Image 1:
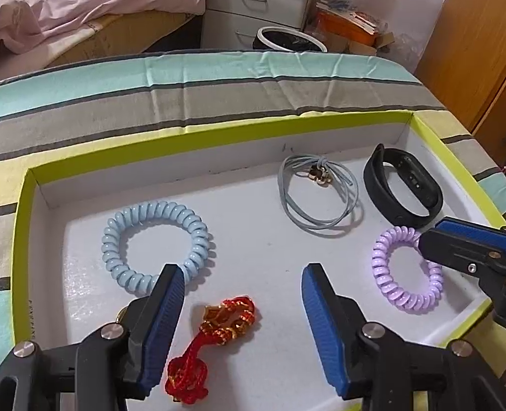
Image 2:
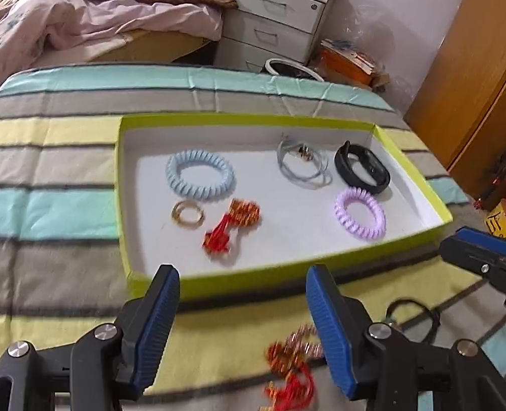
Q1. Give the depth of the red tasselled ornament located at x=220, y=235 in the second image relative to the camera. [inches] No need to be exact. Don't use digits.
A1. Eight inches.

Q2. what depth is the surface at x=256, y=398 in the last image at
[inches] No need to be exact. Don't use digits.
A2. Six inches.

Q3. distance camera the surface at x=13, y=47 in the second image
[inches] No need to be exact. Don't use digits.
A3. Fifteen inches.

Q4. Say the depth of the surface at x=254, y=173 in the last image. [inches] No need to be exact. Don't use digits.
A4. Eleven inches.

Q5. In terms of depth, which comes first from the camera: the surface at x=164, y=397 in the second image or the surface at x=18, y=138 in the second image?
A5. The surface at x=164, y=397 in the second image.

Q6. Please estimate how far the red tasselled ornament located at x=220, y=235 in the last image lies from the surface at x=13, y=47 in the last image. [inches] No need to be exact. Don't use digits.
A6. Twenty-two inches.

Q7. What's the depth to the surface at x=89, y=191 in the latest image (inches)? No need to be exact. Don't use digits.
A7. Eight inches.

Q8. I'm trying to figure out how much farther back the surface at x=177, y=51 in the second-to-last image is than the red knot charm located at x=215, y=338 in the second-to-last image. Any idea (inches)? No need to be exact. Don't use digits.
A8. Six inches.

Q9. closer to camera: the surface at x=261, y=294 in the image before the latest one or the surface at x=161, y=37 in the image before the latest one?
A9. The surface at x=261, y=294 in the image before the latest one.

